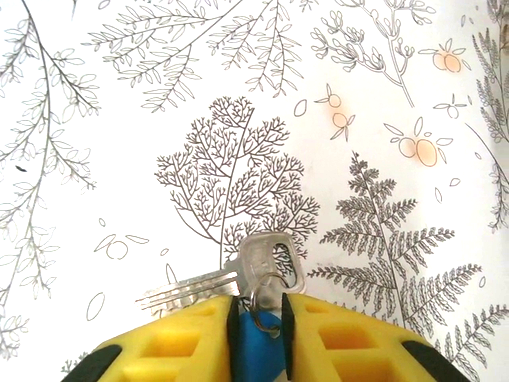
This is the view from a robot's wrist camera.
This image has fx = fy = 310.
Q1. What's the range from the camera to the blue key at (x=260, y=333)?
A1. 0.094 metres, roughly.

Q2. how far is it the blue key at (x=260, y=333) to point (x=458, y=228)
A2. Straight line: 0.096 metres.

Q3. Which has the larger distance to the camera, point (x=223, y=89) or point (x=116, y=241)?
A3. I think point (x=223, y=89).

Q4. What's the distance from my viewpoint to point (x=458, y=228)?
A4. 0.130 metres or so.

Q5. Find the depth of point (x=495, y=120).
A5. Its depth is about 0.154 metres.

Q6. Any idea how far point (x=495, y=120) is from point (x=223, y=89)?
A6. Close to 0.137 metres.

